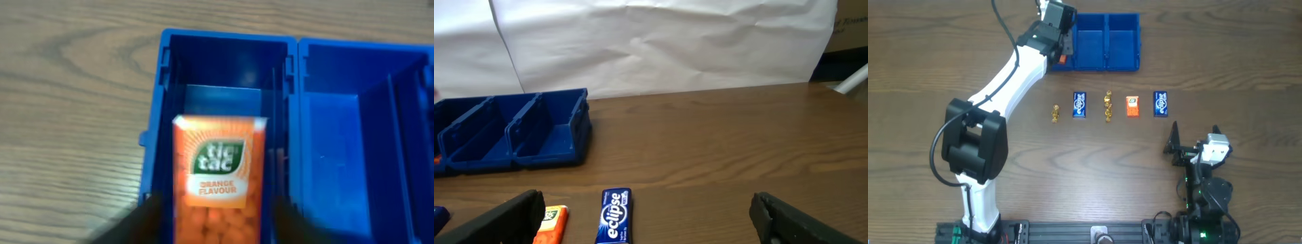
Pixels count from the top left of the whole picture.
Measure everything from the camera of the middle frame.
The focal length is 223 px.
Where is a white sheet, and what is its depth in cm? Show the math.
Position in the image: (658, 47)
Endpoints: (508, 49), (824, 49)
Size in pixels = 824 - 508 = 316 px
True size ~ 81.3 cm
Distance = focal length * true size / size in pixels = 223 * 81.3 / 316 = 57.4 cm
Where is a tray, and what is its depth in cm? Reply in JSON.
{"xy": [549, 136], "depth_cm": 45.7}
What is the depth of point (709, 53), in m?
0.578
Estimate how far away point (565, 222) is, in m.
0.276
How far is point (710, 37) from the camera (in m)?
0.556
